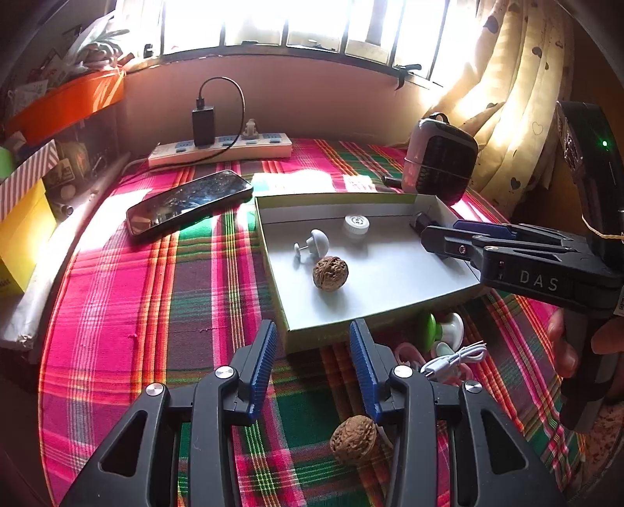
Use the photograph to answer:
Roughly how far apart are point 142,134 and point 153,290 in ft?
1.518

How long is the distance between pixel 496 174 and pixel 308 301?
0.840 metres

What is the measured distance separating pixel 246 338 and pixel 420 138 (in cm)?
32.8

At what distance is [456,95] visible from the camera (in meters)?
0.428

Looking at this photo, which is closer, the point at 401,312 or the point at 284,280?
the point at 401,312

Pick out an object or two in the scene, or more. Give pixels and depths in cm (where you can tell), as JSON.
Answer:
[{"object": "walnut", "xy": [330, 274], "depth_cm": 18.6}, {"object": "white cable", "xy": [456, 357]}, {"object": "power strip", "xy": [263, 150], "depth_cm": 36.7}, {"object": "white knob", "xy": [318, 242], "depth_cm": 21.0}, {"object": "phone", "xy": [187, 203], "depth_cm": 24.7}, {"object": "white cap", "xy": [356, 225], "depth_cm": 23.9}]

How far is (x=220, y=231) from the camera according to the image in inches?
9.29

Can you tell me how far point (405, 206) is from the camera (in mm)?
289

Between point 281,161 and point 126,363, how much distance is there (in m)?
0.362

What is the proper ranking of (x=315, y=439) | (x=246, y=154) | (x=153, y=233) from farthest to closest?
(x=246, y=154) → (x=153, y=233) → (x=315, y=439)

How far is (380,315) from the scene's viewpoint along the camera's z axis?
0.152 m

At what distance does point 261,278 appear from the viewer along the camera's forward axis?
0.202 metres

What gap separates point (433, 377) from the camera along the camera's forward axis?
13.1cm

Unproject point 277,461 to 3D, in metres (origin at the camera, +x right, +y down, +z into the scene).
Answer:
(-0.021, 0.119, 0.108)

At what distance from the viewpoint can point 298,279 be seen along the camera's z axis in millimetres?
205

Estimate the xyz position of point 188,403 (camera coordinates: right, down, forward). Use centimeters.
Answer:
(-4.2, 4.7, 6.4)

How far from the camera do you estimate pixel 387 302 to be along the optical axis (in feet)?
0.661

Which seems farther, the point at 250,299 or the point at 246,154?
the point at 246,154
